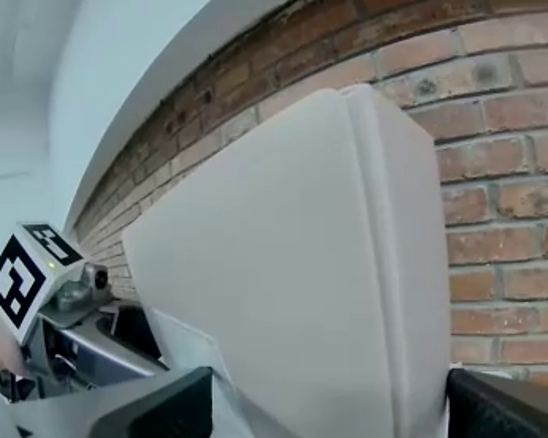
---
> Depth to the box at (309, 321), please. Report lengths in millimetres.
52
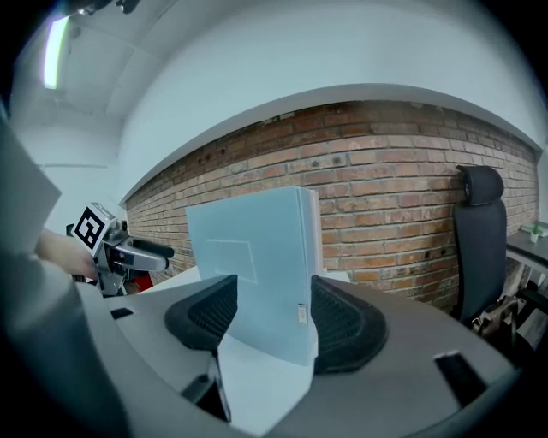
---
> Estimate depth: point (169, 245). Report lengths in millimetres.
917
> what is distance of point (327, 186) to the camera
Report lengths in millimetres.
474
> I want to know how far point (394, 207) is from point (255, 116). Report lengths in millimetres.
660
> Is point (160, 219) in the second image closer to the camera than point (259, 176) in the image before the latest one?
No.
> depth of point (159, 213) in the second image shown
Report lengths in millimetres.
952
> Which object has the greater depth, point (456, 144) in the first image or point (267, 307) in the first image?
point (456, 144) in the first image
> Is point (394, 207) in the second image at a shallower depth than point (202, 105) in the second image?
Yes.
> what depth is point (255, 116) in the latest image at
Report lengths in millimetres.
457
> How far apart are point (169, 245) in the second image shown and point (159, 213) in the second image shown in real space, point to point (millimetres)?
319
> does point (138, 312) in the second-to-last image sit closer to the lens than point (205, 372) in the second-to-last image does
No.
